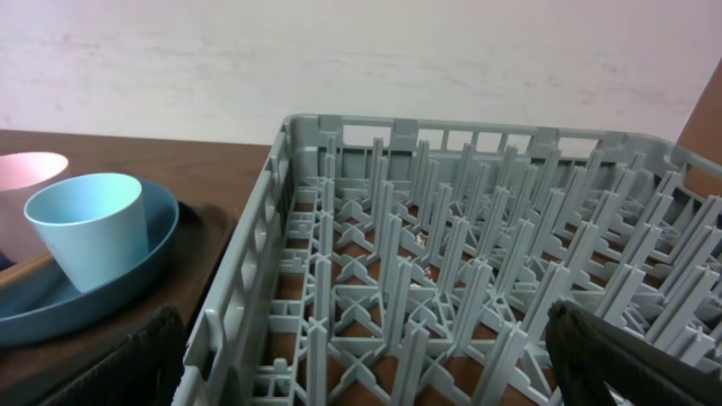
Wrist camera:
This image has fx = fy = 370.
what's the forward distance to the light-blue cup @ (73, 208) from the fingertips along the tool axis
7.8 in
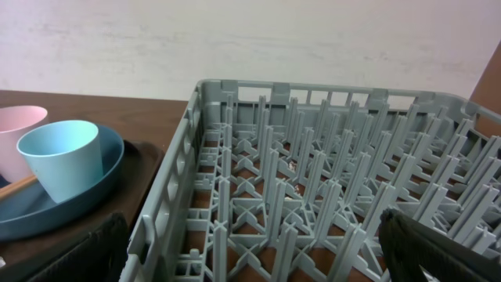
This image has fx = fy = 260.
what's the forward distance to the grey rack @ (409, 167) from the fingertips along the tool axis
5.7 in
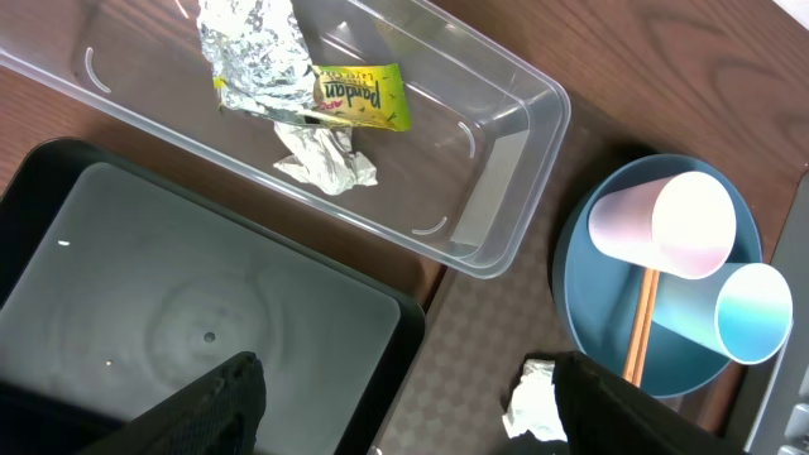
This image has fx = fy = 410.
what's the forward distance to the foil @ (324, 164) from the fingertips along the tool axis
7.7 in
